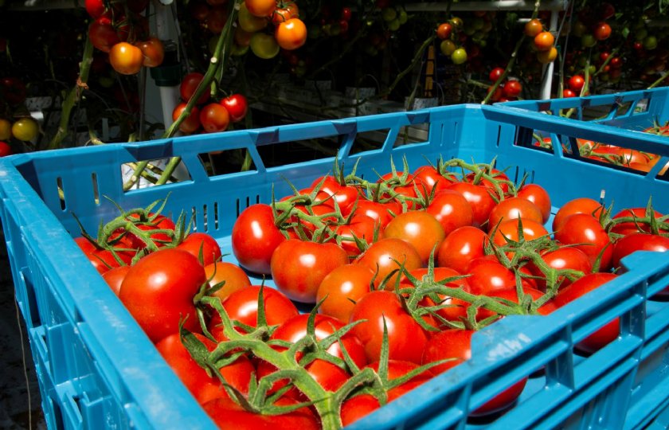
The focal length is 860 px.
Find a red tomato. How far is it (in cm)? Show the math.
Position in the image: (460, 355)
Opposite edges: (432, 336), (510, 404)
Apparent size = √((510 - 432)² + (404 - 336)²) = 103 px
True size ≈ 7.2 cm
Distance = focal length · true size / apparent size = 860 · 7.2 / 103 = 60.1 cm
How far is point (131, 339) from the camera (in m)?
0.45
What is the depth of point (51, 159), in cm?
78.6
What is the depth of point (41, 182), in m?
0.79
